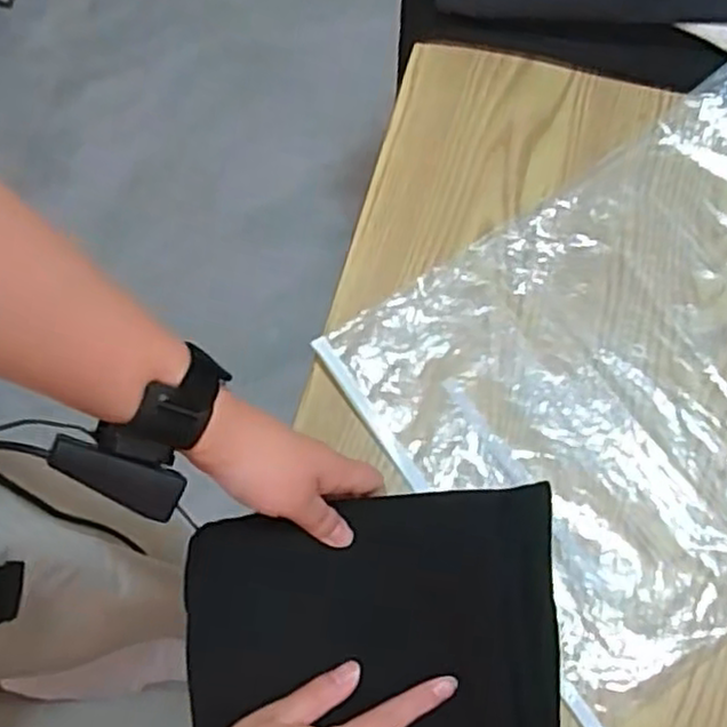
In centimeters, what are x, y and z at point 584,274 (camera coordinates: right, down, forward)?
(16.4, -6.3, 56.8)

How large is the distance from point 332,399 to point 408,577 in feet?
0.484

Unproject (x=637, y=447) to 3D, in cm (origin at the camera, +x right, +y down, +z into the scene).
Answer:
(19.0, 5.8, 51.6)

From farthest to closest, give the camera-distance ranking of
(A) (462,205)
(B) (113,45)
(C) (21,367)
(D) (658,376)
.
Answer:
(B) (113,45) → (A) (462,205) → (D) (658,376) → (C) (21,367)

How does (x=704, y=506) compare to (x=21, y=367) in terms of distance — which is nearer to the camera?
(x=21, y=367)

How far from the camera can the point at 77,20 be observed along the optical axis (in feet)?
5.864

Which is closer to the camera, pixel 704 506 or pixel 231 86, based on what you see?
pixel 704 506

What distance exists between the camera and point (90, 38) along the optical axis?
1.747m

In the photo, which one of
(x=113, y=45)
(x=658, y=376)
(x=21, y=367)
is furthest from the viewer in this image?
(x=113, y=45)

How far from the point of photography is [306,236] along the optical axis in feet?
4.759

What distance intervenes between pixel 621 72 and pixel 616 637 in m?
0.432

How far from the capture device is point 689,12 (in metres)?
0.594

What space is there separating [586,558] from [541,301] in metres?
0.190

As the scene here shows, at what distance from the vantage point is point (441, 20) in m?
0.645

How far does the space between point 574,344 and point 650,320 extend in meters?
0.059

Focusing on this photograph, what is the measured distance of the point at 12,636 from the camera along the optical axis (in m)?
0.480

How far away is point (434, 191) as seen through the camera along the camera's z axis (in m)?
0.611

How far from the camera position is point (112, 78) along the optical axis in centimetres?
169.2

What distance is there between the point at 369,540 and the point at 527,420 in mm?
141

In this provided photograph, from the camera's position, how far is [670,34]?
0.603 meters

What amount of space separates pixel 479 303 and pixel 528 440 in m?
0.108

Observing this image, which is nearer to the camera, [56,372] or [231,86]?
[56,372]

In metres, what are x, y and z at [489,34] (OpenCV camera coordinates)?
(0.103, -0.251, 0.640)
